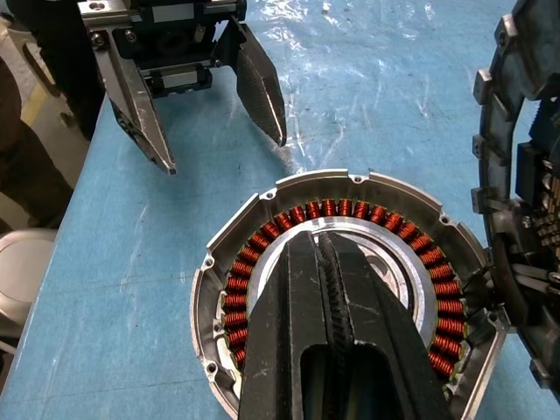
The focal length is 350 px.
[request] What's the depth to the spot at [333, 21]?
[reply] 272mm
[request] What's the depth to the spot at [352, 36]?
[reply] 257mm
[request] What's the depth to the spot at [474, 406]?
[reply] 93mm
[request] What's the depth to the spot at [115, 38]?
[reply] 157mm
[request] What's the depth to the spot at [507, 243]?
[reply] 95mm
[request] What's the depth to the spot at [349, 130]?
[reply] 198mm
